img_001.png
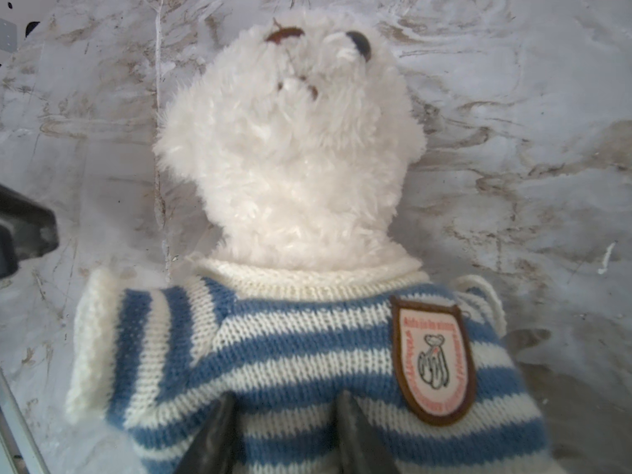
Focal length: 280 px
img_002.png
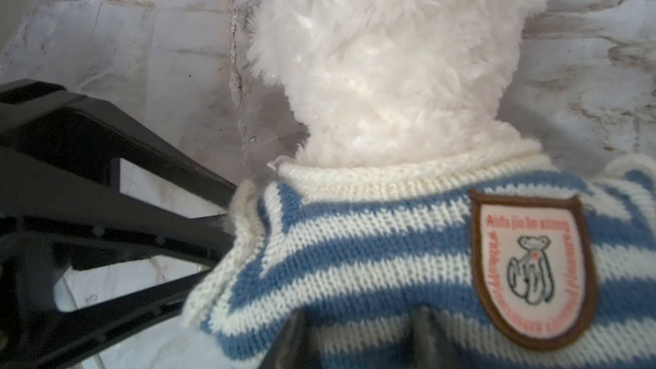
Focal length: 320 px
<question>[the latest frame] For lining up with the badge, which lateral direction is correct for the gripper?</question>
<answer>Right</answer>
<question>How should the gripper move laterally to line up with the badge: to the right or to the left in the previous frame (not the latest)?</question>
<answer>Right</answer>
